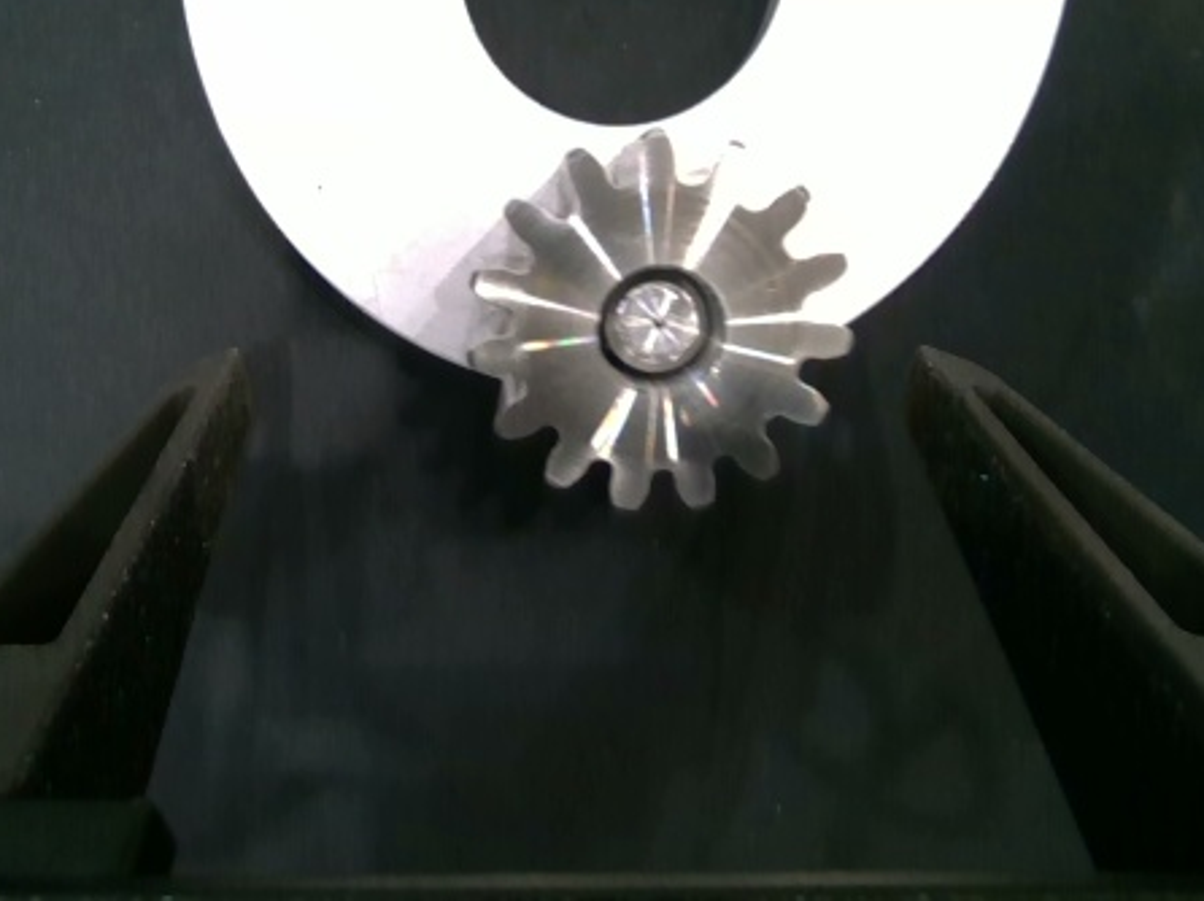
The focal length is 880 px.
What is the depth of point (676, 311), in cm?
11.3
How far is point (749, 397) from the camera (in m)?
0.112
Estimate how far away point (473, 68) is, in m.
0.136
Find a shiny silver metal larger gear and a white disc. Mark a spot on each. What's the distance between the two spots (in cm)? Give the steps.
Shiny silver metal larger gear: pixel (649, 352), depth ≈ 11.3 cm
White disc: pixel (390, 141), depth ≈ 13.9 cm
Offset in the image plane ≈ 5.1 cm
Depth offset = 13.9 - 11.3 = 2.6 cm
Straight-line distance = √(offset in the image plane² + depth offset²) = √(5.1² + 2.6²) = 5.7 cm
